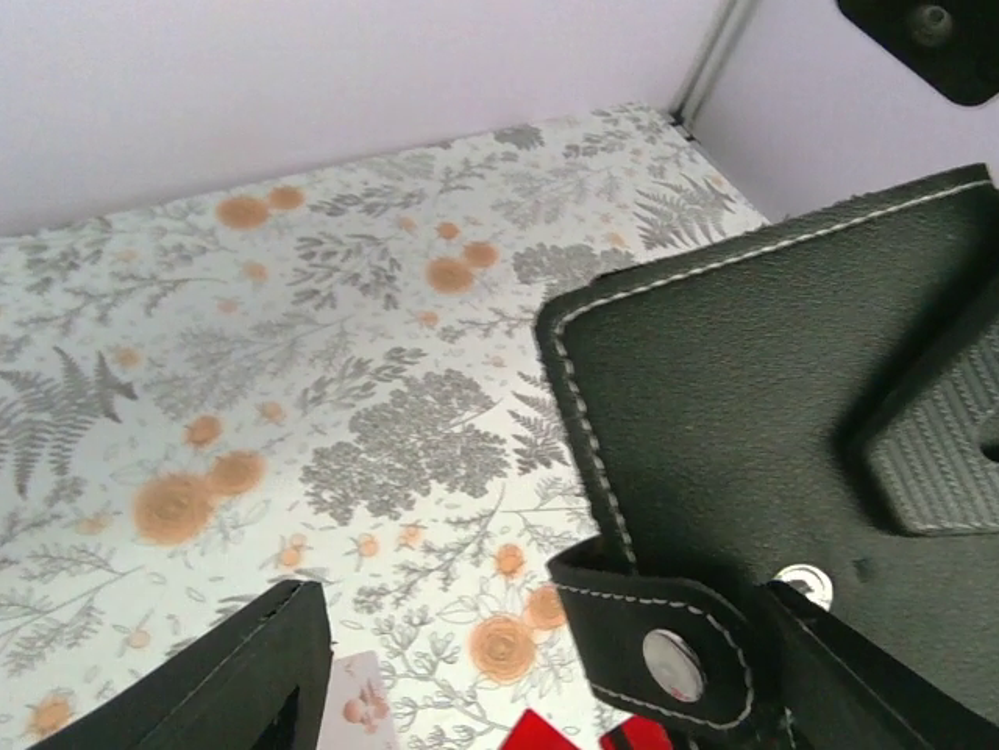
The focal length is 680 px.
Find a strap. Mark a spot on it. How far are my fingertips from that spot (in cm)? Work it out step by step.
Where the fingertips would meet: at (537, 617), depth ≈ 9.5 cm
Strap: at (620, 608), depth ≈ 9.8 cm
Ahead = object depth - fingertip depth = 9.8 - 9.5 = 0.3 cm
Right of the fingertips ≈ 1.2 cm
Down from the fingertips ≈ 0.0 cm
Distance = sqrt(ahead^2 + right^2 + down^2) = sqrt(0.3^2 + 1.2^2 + 0.0^2) = 1.2 cm
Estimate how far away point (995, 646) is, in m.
0.098
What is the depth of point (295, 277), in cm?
54.0
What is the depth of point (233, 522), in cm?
41.9
